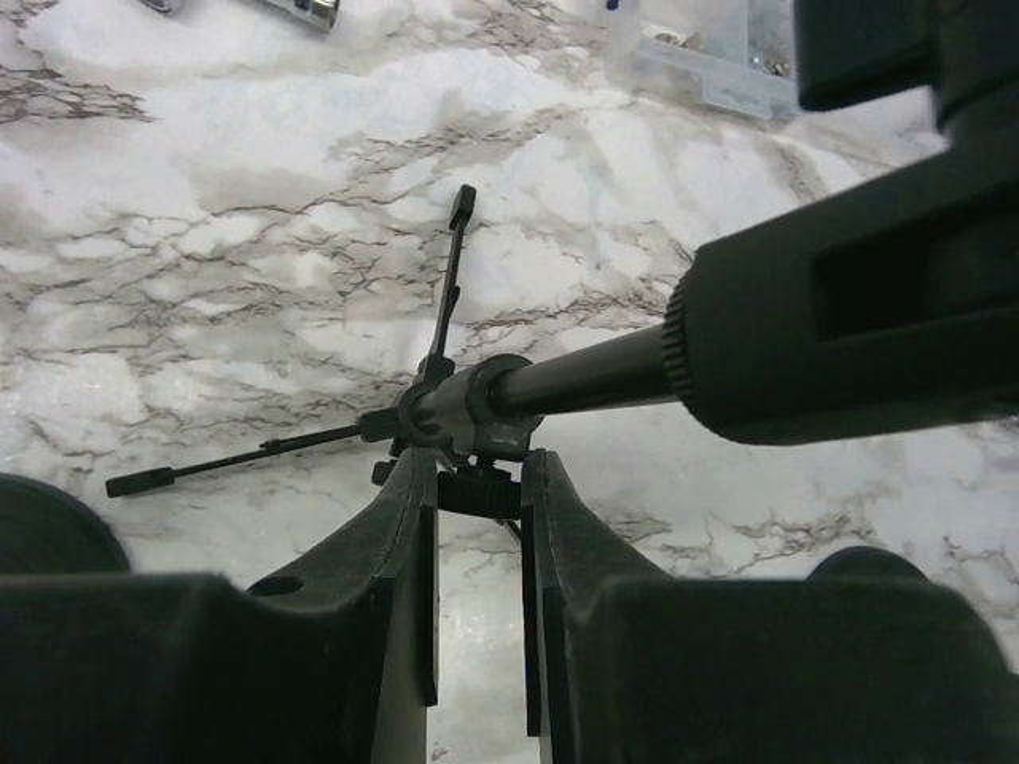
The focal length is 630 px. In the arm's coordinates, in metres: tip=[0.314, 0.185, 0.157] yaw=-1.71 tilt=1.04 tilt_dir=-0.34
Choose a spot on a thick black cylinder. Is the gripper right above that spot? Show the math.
Thick black cylinder: pixel (616, 373)
Where the gripper would land: (488, 468)
Error right in the picture ≈ 0.001 m
Error up in the picture ≈ 0.013 m
Picture right, in the arm's axes = (cos(yaw), sin(yaw)) = (cos(-1.71), sin(-1.71)) = (-0.139, -0.990)
Picture up, in the arm's axes = (-sin(yaw), cos(yaw)) = (0.990, -0.139)
Move = error right × picture right + error up × picture up = 0.001 × (-0.139, -0.990) + 0.013 × (0.990, -0.139) = (0.013, -0.003) m
Goal = tip + move = (0.314, 0.185) + (0.013, -0.003) = (0.327, 0.182) m
Length of the move = √(0.013² + (-0.003)²) = 0.013 m
Lined up (within 0.02 m)? 0.013 < 0.02, so yes
